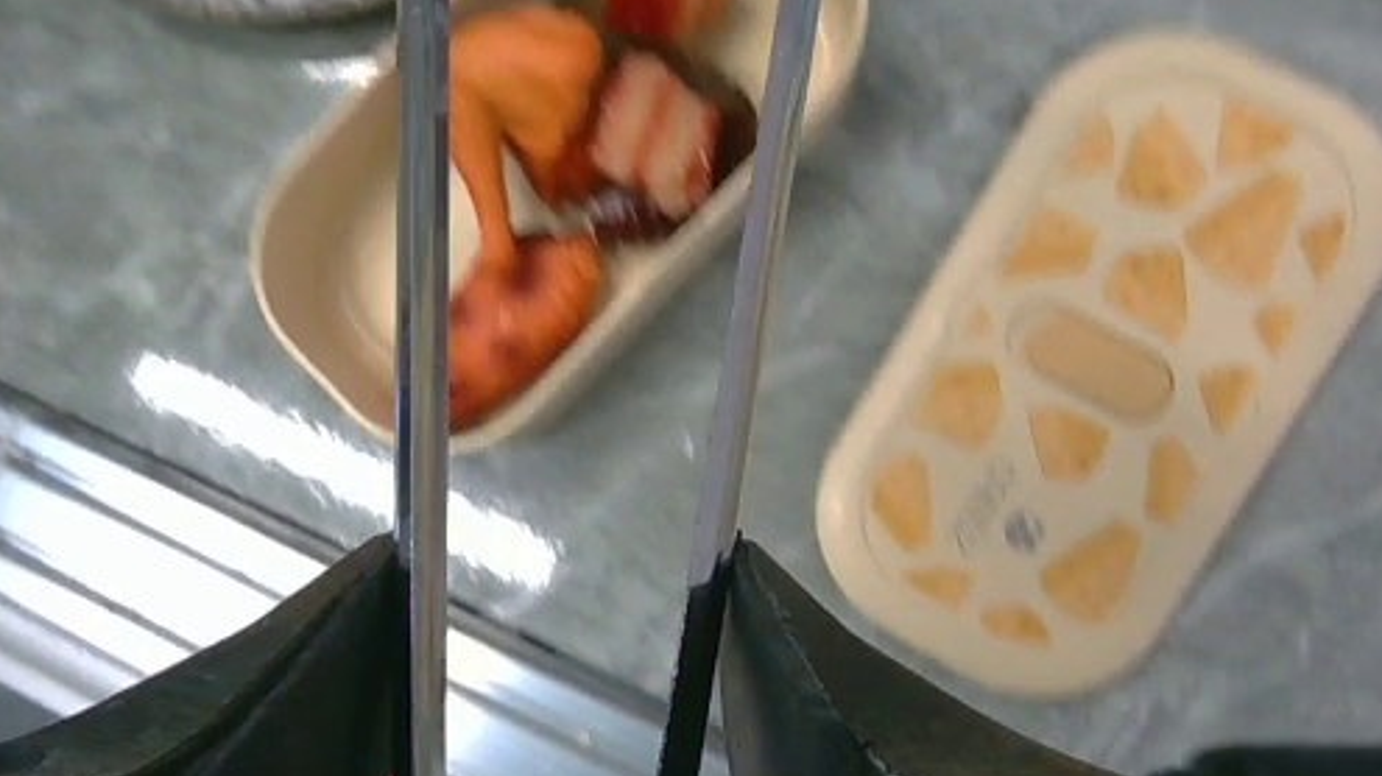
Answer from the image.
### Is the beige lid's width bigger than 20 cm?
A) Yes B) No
B) No

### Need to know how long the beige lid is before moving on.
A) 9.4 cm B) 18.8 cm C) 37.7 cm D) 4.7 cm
B) 18.8 cm

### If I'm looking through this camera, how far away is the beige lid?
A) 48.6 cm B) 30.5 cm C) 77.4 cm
B) 30.5 cm

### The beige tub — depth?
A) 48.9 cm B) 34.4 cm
B) 34.4 cm

